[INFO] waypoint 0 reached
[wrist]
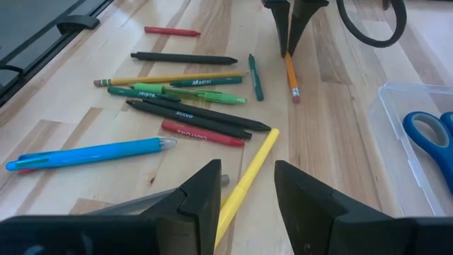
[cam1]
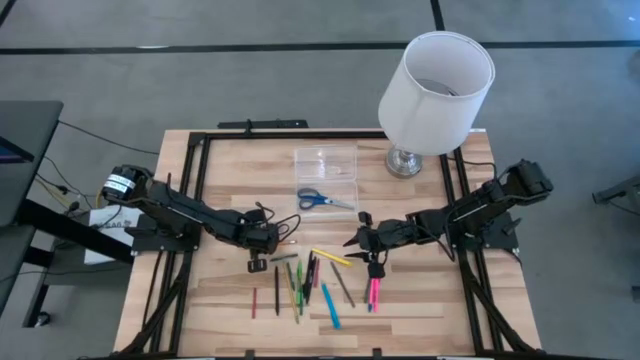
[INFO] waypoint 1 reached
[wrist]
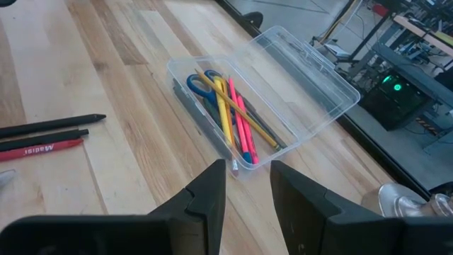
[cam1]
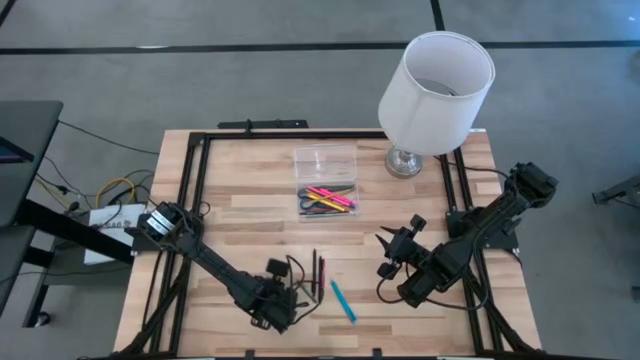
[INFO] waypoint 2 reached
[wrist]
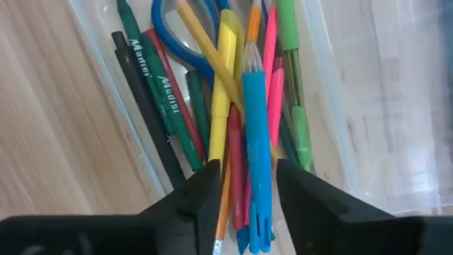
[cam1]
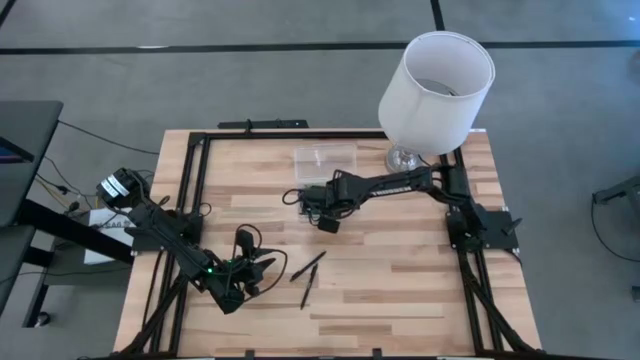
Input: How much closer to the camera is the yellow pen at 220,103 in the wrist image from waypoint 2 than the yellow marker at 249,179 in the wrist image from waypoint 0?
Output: 5.7 centimeters
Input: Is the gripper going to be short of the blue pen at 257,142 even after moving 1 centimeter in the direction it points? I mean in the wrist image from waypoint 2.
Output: Yes
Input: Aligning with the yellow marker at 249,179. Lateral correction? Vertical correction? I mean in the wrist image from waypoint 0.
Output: 0.9 centimeters to the right, 5.7 centimeters down
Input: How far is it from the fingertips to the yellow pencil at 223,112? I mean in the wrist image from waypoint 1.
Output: 23.9 centimeters
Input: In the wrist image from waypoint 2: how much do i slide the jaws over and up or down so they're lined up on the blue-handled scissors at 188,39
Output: 3.6 centimeters to the left, 5.8 centimeters up
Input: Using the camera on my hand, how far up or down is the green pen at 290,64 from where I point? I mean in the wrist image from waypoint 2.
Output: 4.2 centimeters up
